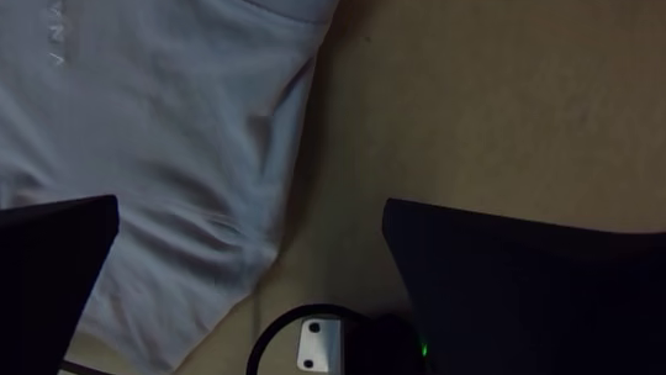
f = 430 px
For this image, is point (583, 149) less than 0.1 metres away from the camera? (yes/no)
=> no
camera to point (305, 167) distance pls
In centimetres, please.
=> 23.6 centimetres
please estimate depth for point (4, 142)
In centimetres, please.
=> 22.3 centimetres
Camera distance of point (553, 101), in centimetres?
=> 22.6 centimetres
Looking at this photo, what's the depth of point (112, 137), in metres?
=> 0.223 metres
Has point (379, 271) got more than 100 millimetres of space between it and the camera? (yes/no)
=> yes
